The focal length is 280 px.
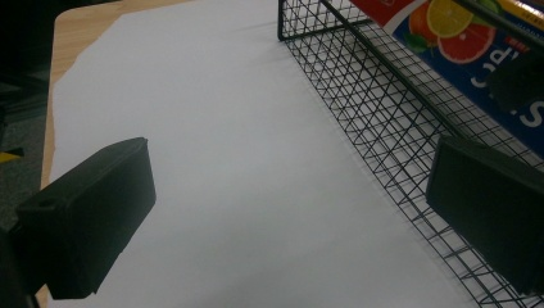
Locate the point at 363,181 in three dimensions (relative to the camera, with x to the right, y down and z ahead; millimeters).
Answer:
(66, 20, 201)

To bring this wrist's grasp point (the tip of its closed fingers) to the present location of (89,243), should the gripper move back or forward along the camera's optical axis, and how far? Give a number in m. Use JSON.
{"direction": "back", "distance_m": 0.049}

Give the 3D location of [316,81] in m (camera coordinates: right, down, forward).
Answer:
(0.042, -0.069, 0.263)

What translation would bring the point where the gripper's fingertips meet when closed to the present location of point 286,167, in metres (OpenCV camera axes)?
(0.001, 0.008, 0.096)

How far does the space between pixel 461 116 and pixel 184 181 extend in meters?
0.236

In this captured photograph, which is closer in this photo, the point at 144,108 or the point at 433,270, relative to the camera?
the point at 433,270

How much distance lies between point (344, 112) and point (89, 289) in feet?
0.710

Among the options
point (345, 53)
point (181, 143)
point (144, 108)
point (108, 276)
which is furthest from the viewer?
point (345, 53)

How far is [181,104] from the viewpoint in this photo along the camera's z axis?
243mm

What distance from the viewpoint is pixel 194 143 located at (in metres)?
0.219

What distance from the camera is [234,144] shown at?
0.219m

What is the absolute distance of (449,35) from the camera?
0.619 ft

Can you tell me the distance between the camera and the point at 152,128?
22.6 centimetres

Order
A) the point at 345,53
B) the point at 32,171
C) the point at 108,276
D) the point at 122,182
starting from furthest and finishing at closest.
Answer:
the point at 32,171 → the point at 345,53 → the point at 108,276 → the point at 122,182

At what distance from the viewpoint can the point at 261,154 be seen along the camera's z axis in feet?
0.701

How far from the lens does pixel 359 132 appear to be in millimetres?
227

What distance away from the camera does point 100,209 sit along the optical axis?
0.220 ft

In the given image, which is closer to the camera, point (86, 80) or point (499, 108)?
point (499, 108)

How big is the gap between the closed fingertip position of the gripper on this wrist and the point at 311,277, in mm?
88

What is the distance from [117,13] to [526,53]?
1.382 ft

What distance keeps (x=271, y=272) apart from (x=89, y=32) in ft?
1.164

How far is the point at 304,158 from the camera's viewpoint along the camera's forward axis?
0.697 feet

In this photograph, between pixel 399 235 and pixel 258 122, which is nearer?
pixel 399 235

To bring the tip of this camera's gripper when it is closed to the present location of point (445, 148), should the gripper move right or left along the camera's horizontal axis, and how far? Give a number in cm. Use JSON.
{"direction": "right", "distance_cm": 3.7}

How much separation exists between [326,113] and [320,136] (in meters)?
0.027

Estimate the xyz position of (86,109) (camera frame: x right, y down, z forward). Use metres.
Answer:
(-0.159, -0.038, 0.237)

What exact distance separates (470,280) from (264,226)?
0.126 metres
